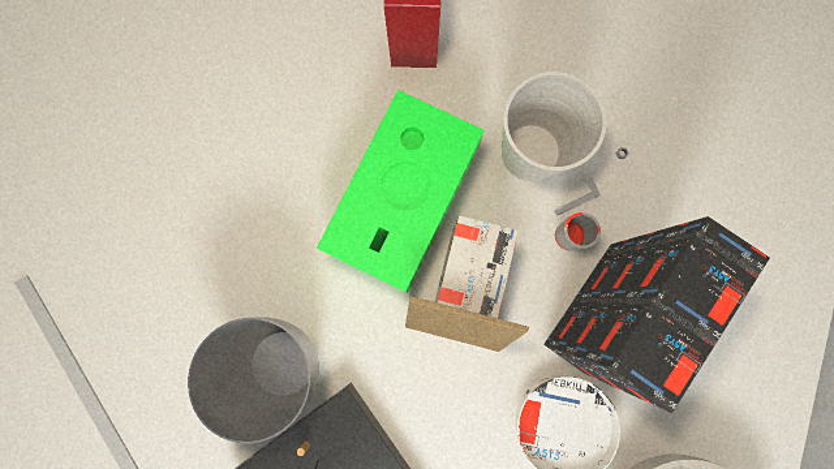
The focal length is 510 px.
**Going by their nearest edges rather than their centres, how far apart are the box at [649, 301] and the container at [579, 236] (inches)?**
0.8 in.

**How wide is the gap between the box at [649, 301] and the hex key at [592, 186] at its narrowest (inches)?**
1.8 in.

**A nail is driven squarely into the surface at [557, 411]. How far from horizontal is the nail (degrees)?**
90°.

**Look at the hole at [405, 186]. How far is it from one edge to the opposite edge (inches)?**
1.6 in.

